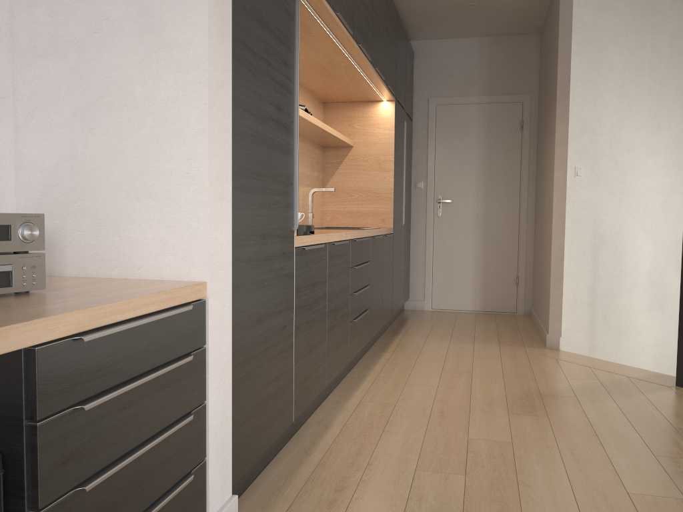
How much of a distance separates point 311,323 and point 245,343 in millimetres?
737

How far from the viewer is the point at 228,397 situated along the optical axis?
67.5 inches

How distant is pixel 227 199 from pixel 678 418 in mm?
2395

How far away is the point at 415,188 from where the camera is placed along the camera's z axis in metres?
5.97

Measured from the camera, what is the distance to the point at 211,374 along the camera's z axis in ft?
5.24

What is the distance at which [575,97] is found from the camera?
414 centimetres

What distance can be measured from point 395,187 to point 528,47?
209 centimetres

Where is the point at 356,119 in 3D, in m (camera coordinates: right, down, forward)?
(0.12, -1.12, 4.84)

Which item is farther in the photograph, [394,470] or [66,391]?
[394,470]

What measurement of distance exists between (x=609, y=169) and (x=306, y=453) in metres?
3.29

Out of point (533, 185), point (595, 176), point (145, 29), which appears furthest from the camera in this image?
point (533, 185)

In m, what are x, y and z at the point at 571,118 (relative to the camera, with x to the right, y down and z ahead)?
(1.60, -0.96, 4.13)

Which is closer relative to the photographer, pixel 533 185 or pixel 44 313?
pixel 44 313

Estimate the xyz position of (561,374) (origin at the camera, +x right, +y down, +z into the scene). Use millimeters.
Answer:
(1323, 713, 3561)

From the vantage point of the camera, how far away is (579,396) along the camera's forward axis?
3.12 meters

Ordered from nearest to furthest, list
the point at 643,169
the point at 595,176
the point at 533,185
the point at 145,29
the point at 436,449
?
the point at 145,29, the point at 436,449, the point at 595,176, the point at 643,169, the point at 533,185

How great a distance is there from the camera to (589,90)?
4.22 meters

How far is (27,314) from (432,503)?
4.65 feet

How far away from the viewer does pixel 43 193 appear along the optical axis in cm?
167

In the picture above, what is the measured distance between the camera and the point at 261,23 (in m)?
1.89

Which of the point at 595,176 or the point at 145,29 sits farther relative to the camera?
the point at 595,176

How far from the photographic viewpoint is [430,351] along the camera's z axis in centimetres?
413

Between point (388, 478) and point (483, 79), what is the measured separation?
4.61m
